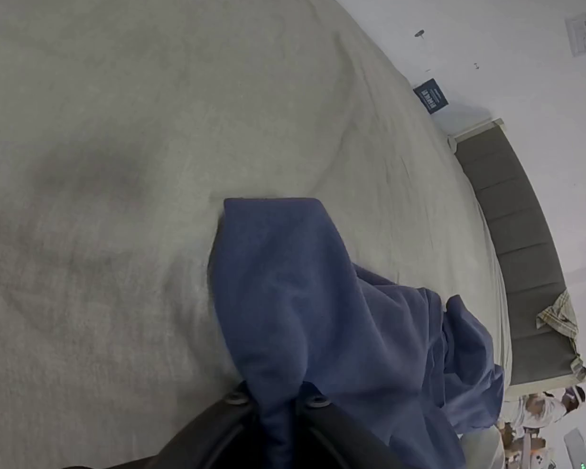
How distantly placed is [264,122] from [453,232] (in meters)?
0.48

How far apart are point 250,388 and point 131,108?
0.12 metres

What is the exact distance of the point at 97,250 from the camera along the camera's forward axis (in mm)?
71

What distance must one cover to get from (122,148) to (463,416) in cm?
36.5

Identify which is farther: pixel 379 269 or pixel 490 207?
pixel 490 207

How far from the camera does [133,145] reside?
0.298ft

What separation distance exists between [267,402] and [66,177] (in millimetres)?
105

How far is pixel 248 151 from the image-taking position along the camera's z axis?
5.36 inches

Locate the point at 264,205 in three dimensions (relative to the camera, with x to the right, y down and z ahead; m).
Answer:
(-0.012, -0.013, 0.118)

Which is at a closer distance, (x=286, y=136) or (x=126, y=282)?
(x=126, y=282)

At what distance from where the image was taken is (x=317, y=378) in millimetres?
105

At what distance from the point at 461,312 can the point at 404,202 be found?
138 millimetres

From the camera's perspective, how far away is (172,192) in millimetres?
97

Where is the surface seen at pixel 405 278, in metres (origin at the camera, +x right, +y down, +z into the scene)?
(0.106, 0.040, 0.238)

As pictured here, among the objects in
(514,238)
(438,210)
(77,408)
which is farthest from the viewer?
(514,238)

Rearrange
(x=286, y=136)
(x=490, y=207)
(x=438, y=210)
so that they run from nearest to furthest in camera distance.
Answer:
(x=286, y=136)
(x=438, y=210)
(x=490, y=207)

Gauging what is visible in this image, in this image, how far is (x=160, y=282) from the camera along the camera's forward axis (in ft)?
0.27

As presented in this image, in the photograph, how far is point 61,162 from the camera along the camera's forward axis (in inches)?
2.68

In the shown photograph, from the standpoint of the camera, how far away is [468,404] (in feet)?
0.71

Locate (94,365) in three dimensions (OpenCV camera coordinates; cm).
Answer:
(-5.7, 3.6, 5.7)

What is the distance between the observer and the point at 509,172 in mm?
914

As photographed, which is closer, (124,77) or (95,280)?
(95,280)

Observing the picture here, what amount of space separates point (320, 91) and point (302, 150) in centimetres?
9.6
